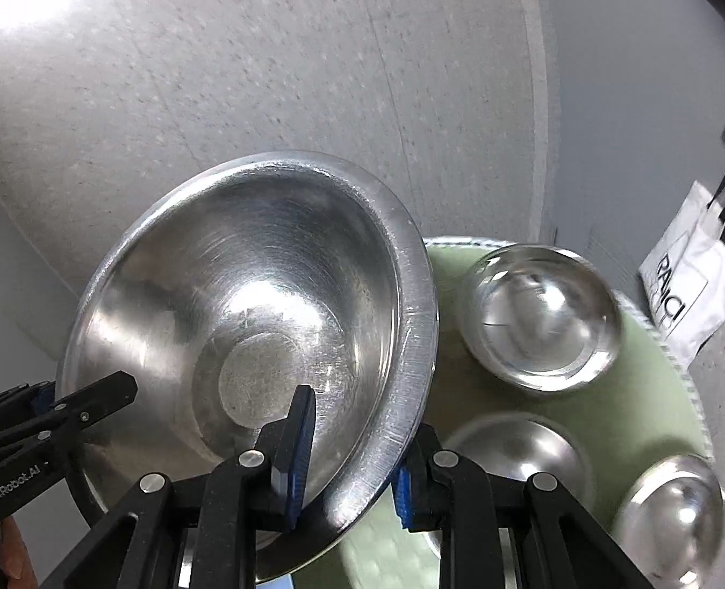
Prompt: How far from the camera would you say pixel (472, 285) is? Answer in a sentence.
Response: Along the camera's viewing axis, pixel (472, 285) is 10.4 in out.

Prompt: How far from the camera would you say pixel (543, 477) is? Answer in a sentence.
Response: Along the camera's viewing axis, pixel (543, 477) is 2.6 in out.

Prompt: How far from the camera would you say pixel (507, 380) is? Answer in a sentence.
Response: Along the camera's viewing axis, pixel (507, 380) is 8.6 in out.

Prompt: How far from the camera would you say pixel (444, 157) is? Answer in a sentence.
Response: Along the camera's viewing axis, pixel (444, 157) is 40.4 in out.

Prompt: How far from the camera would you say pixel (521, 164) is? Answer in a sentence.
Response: Along the camera's viewing axis, pixel (521, 164) is 43.9 in out.

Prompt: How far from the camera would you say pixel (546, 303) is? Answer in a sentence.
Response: Along the camera's viewing axis, pixel (546, 303) is 9.9 in out.

